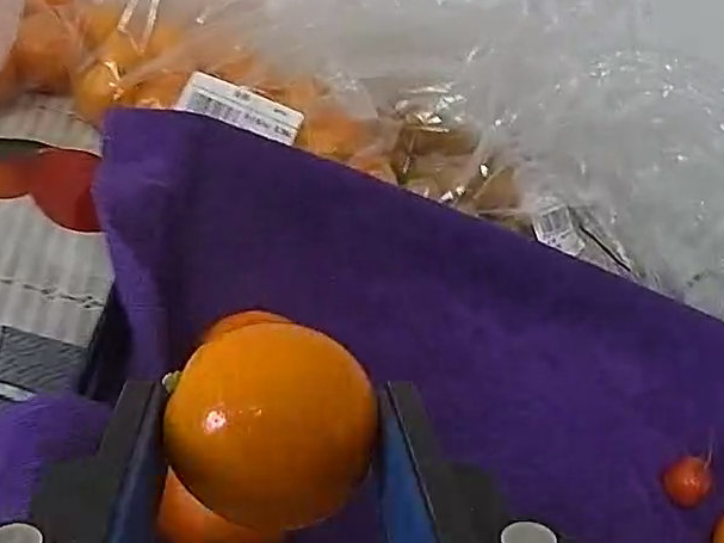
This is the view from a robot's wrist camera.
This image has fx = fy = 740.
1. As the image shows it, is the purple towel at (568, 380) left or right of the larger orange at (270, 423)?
right
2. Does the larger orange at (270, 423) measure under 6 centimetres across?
yep
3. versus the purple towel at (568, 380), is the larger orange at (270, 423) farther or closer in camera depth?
closer
